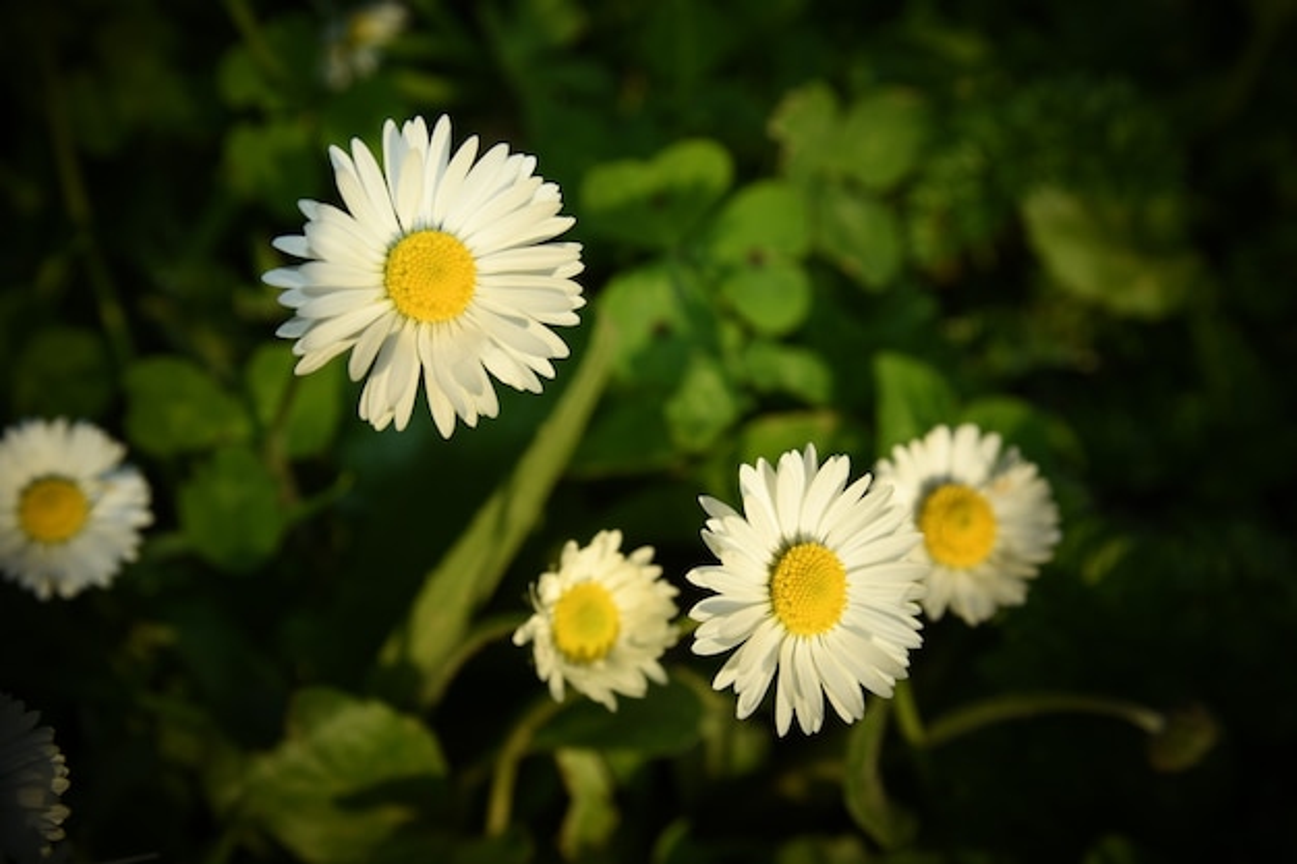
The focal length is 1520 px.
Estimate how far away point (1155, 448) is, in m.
0.180
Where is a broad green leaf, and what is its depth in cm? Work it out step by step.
Position in the image: (487, 541)
Edge pixels: (392, 695), (612, 326)
Span in the image = √((612 - 392)² + (695 - 326)²) = 430 px
Actual span ≈ 3.9 cm
Depth = focal length · actual span / span in the image = 1520 · 3.9 / 430 = 13.8 cm
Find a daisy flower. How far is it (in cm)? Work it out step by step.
Position in the image: (434, 274)
Edge pixels: (280, 328), (579, 245)
Span in the image = √((579 - 280)² + (328 - 245)²) = 310 px
Actual span ≈ 2.4 cm
Depth = focal length · actual span / span in the image = 1520 · 2.4 / 310 = 11.8 cm
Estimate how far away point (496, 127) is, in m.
0.193
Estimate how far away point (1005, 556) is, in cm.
13.6
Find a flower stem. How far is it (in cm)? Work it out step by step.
Position in the image: (1034, 709)
Edge pixels: (929, 726), (1159, 713)
Span in the image = √((1159 - 929)² + (726 - 713)²) = 230 px
Actual span ≈ 2.1 cm
Depth = focal length · actual span / span in the image = 1520 · 2.1 / 230 = 13.9 cm
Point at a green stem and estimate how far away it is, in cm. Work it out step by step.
Position in the image: (83, 212)
Edge pixels: (38, 38), (121, 365)
Span in the image = √((121 - 38)² + (365 - 38)²) = 337 px
Actual span ≈ 3.9 cm
Depth = focal length · actual span / span in the image = 1520 · 3.9 / 337 = 17.6 cm
